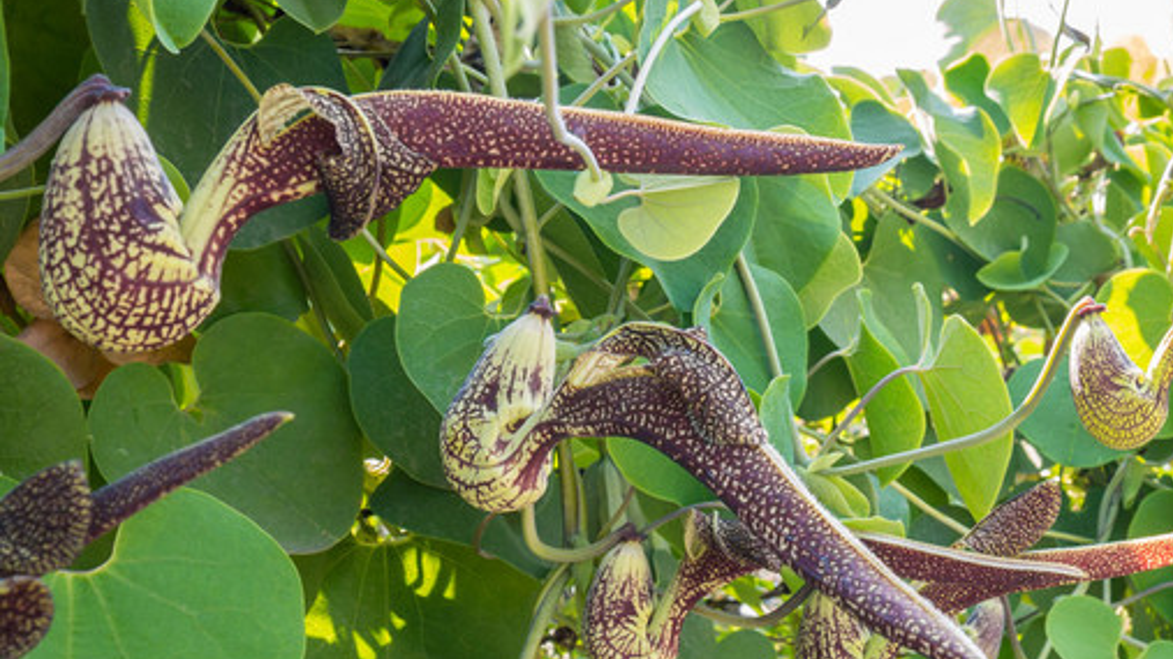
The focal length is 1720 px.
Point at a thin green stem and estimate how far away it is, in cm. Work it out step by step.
Location: (996, 426)
Edge pixels: (840, 475), (1081, 317)
Size in pixels = √((1081 - 840)² + (475 - 317)²) = 288 px
Actual size ≈ 5.2 cm
Depth = focal length · actual size / size in pixels = 1720 · 5.2 / 288 = 31.1 cm
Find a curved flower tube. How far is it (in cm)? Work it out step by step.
Location: (327, 153)
Edge pixels: (42, 230), (889, 146)
Size in pixels = √((889 - 42)² + (230 - 146)²) = 851 px
Actual size ≈ 12.4 cm
Depth = focal length · actual size / size in pixels = 1720 · 12.4 / 851 = 25.1 cm
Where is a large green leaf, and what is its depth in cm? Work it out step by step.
Location: (239, 391)
Edge pixels: (109, 375), (364, 472)
Size in pixels = √((364 - 109)² + (472 - 375)²) = 273 px
Actual size ≈ 5.2 cm
Depth = focal length · actual size / size in pixels = 1720 · 5.2 / 273 = 32.8 cm
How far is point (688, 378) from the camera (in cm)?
26.6
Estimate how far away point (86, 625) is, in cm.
26.0
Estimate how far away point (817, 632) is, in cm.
31.7
